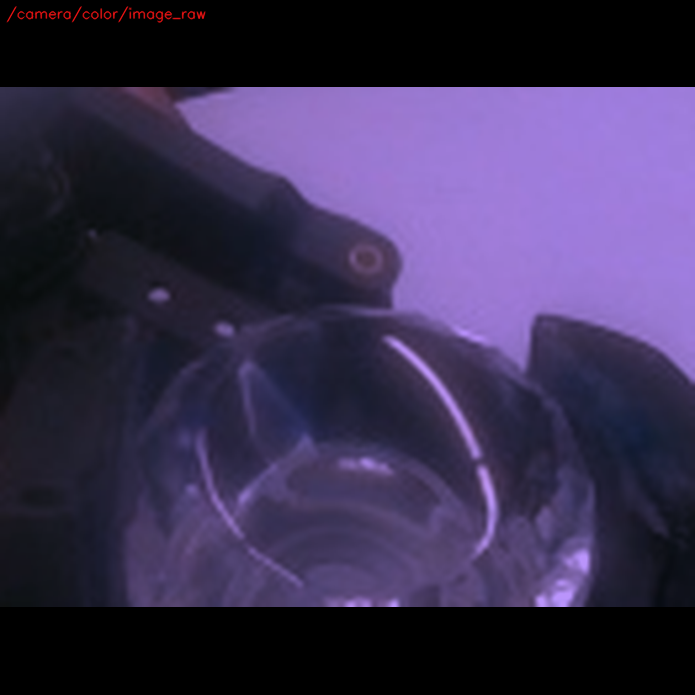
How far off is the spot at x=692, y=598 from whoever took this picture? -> 7.7 centimetres.
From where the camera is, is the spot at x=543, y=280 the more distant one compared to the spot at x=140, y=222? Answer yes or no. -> Yes.
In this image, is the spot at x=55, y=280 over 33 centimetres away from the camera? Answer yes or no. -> No.
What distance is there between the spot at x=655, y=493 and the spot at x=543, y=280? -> 30.0 centimetres.
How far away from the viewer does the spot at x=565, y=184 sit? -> 42.5 centimetres.
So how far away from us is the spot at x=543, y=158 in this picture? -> 44.1 centimetres.
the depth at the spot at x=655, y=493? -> 8.1 centimetres.
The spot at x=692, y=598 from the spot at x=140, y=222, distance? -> 10.5 centimetres.
